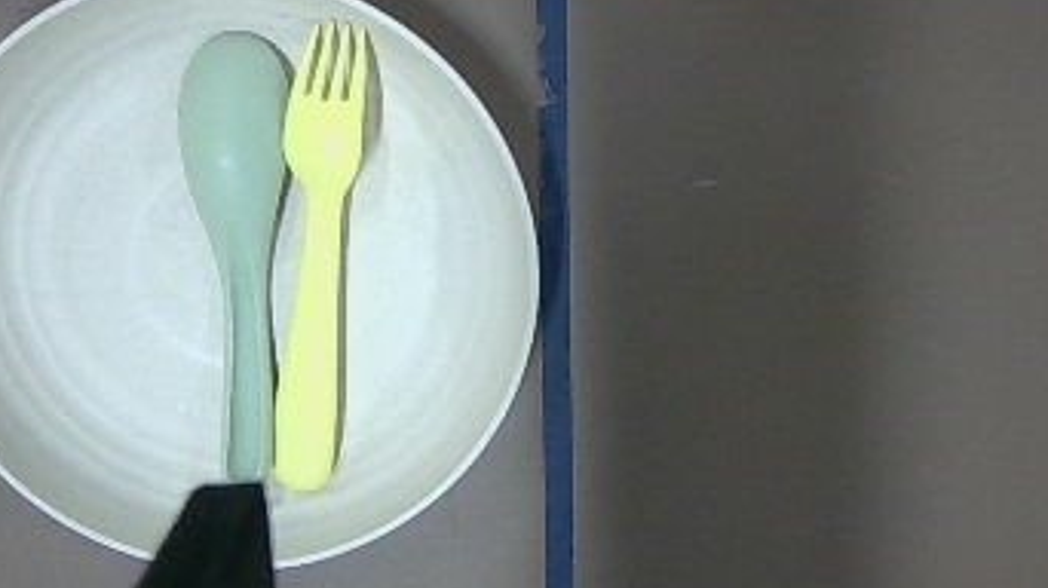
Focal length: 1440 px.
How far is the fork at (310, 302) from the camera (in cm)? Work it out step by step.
Physical size ≈ 15.6 cm
Endpoints: (296, 488), (332, 21)
Apparent size = √((332 − 296)² + (488 − 21)²) = 468 px
Distance from the camera = focal length × physical size / apparent size = 1440 × 15.6 / 468 = 48.0 cm
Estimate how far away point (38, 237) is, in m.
0.47
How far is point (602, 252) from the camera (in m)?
0.48
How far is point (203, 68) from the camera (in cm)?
45.6
